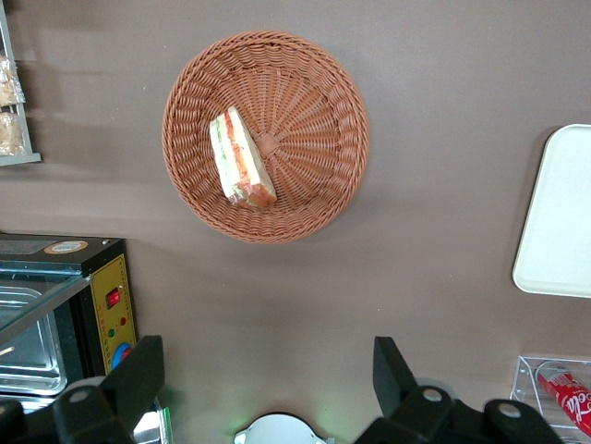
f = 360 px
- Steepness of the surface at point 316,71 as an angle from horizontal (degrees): 56
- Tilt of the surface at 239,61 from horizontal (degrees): 59
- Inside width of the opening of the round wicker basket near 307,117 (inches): 10.9
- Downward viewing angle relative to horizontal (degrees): 73
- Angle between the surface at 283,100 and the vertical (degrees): 86
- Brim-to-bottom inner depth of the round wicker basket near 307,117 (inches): 1.7
